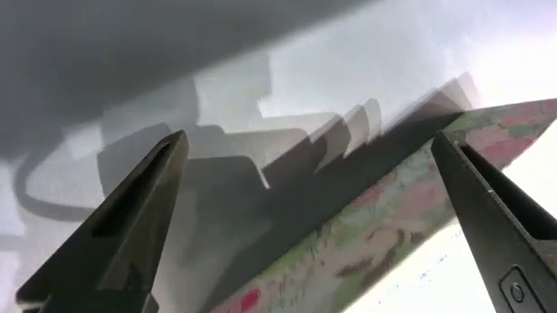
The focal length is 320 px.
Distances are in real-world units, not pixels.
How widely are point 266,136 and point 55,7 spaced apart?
103mm

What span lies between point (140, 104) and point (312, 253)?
0.332ft

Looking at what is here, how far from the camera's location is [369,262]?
117 mm

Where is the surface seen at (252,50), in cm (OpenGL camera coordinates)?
(-1.2, 5.0, -15.0)

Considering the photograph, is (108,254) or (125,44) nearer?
(108,254)

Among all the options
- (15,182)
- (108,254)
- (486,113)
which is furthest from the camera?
(486,113)

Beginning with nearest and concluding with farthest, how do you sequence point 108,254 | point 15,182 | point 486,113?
1. point 108,254
2. point 15,182
3. point 486,113

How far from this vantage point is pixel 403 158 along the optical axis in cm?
17.1

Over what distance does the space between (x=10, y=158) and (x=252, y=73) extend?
0.11 m

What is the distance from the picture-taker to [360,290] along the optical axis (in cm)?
10.8

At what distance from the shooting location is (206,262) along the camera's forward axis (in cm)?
14.7

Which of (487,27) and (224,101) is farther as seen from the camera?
(487,27)

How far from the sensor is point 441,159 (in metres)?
0.12

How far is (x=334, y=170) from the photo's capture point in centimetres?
16.1

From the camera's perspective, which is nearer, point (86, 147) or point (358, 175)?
point (86, 147)

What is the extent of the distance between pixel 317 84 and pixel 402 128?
5.3 centimetres

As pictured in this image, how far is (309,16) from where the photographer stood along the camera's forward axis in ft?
0.51

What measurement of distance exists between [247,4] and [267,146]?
68 mm

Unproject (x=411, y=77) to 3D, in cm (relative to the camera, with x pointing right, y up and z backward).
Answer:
(7.2, 4.2, -16.7)

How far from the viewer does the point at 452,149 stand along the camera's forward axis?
107 millimetres

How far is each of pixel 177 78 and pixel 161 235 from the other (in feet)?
0.24

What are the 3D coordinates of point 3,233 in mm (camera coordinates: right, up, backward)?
(-109, -31, -129)

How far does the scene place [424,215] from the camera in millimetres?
123
